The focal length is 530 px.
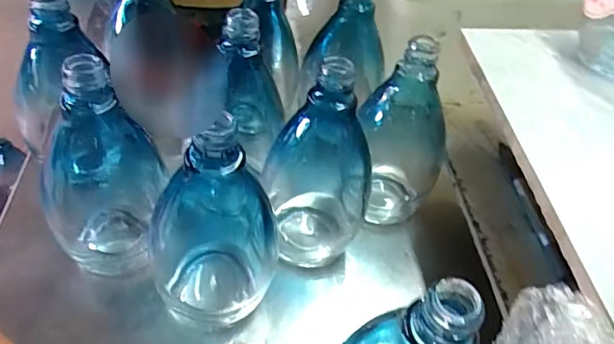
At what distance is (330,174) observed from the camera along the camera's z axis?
1.361ft

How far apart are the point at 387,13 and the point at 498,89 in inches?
6.87

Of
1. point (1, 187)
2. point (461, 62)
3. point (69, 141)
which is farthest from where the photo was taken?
point (1, 187)

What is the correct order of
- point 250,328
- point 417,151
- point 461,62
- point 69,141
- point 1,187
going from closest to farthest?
point 250,328 → point 69,141 → point 417,151 → point 461,62 → point 1,187

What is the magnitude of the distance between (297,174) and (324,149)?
0.137 feet

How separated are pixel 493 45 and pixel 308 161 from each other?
0.16 meters

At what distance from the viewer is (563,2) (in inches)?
17.70

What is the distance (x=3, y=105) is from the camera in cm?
157.3

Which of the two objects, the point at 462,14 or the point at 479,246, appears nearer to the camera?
the point at 479,246

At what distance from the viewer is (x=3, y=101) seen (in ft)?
5.19

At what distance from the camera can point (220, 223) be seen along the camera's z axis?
0.36 metres

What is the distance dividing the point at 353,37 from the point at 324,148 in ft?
0.40

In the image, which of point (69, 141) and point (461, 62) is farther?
point (461, 62)

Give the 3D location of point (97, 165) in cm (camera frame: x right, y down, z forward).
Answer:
(-15.2, -0.5, 38.3)

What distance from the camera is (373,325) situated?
24.7 cm

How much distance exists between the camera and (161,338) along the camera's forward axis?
0.33m

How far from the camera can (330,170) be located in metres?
0.41

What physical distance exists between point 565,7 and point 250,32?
11.40 inches

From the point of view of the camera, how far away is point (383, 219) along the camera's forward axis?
1.368 ft

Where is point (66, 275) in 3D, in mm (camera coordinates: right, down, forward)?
(-159, 69, 348)

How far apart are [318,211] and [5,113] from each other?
1.48 metres

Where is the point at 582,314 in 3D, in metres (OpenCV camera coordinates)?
(0.108, 0.056, 0.206)
